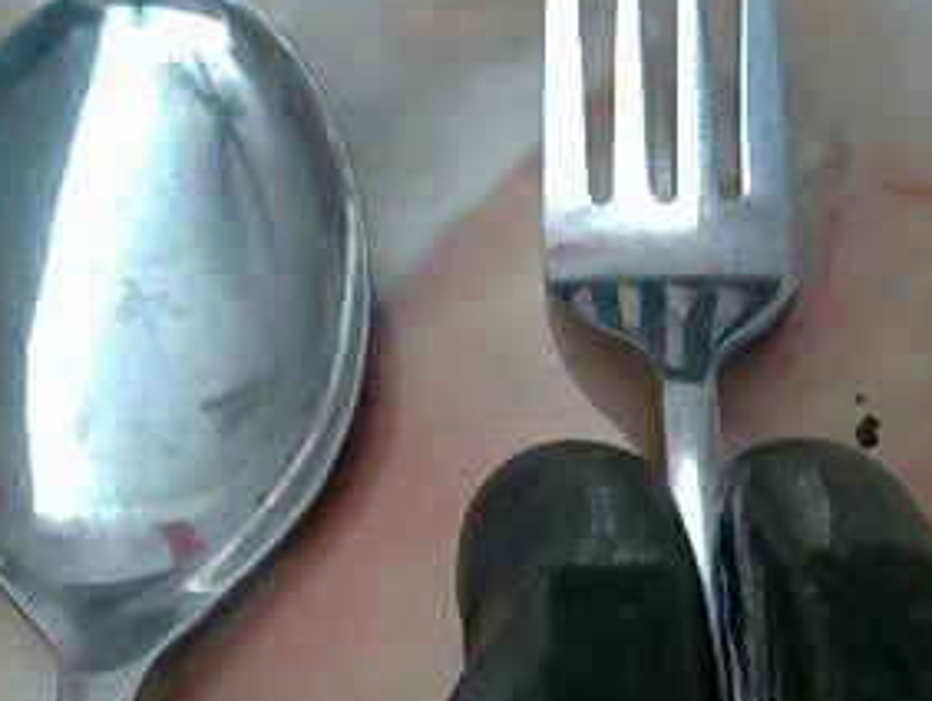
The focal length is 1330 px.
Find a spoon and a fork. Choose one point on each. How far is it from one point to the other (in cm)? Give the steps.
Spoon: at (137, 262), depth ~ 10.4 cm
Fork: at (682, 272), depth ~ 12.0 cm
Gap across the image ~ 4.5 cm
Depth gap = 12.0 - 10.4 = 1.6 cm
Straight-line distance = sqrt(gap across the image**2 + depth gap**2) = sqrt(4.5**2 + 1.6**2) = 4.8 cm
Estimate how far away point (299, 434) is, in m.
0.100
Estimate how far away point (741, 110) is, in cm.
13.0
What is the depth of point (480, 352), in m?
0.115
